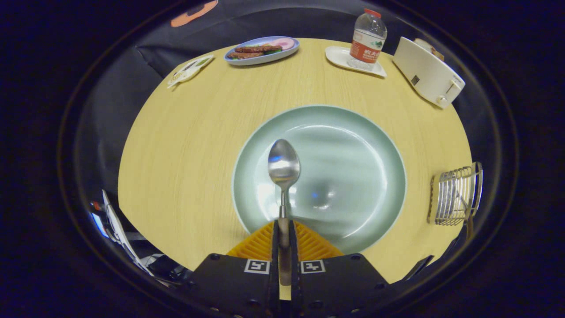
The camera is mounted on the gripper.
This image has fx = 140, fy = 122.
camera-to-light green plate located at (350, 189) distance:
155 millimeters
